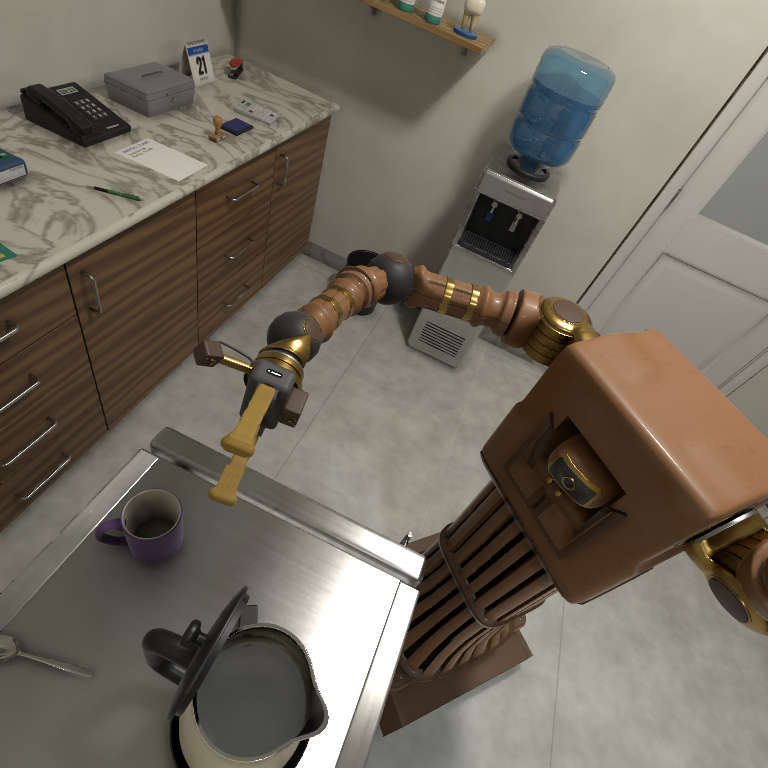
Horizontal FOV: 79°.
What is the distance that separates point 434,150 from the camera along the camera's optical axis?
214.1 centimetres

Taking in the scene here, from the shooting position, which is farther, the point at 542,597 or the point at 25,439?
the point at 25,439

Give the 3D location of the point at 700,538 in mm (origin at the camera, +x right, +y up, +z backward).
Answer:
(430, -210, -637)

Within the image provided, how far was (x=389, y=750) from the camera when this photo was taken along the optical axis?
1.344m

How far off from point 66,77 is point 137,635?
1700 millimetres

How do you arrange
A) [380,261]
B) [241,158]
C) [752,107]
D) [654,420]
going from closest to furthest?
[654,420] → [380,261] → [241,158] → [752,107]

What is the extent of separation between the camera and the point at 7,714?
56.4 cm

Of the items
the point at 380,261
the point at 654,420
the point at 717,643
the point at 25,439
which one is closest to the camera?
the point at 654,420

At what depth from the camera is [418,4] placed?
5.964 feet

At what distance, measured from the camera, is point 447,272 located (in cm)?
212.1

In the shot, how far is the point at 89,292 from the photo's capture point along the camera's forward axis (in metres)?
1.231

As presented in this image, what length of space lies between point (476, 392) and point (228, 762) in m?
2.088

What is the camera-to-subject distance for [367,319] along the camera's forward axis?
254.4 centimetres

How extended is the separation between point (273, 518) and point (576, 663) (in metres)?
1.427

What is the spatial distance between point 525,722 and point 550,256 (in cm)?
189.5

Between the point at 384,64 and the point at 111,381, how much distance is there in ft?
5.513

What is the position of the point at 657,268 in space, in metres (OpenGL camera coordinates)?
(1.251, 0.528, -2.144)

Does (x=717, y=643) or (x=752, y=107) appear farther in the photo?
(x=717, y=643)

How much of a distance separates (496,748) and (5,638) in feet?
4.589

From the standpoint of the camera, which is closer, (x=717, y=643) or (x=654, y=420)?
(x=654, y=420)

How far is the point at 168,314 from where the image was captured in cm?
163.3

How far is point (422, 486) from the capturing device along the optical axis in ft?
6.402

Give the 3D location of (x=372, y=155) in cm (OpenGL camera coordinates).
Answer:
(-5.5, 109.9, -225.4)
